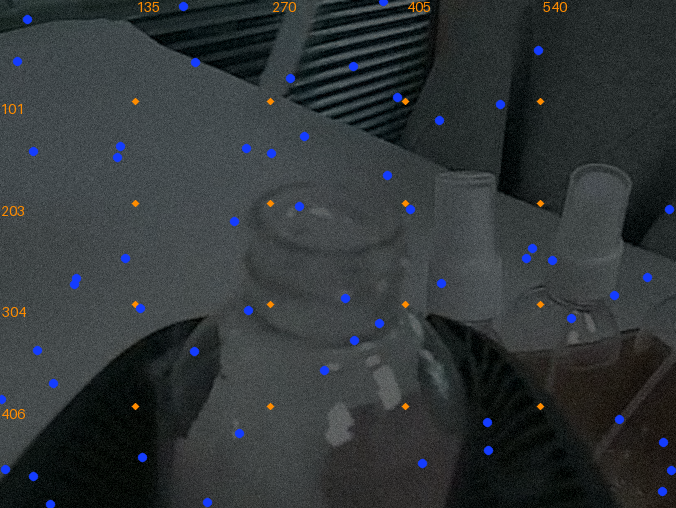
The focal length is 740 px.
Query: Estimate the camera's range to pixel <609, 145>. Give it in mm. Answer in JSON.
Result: {"estimate_mm": 490}
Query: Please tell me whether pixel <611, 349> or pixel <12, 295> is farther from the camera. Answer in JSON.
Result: {"estimate": "pixel <12, 295>"}
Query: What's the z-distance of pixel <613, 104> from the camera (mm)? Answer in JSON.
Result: {"estimate_mm": 478}
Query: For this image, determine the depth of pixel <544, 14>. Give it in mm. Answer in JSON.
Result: {"estimate_mm": 499}
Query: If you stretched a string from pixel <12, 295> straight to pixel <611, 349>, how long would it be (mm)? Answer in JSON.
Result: {"estimate_mm": 315}
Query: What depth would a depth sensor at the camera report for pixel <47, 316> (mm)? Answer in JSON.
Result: {"estimate_mm": 398}
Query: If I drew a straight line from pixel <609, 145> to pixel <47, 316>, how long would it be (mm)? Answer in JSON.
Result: {"estimate_mm": 361}
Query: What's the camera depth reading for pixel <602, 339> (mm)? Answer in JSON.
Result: {"estimate_mm": 251}
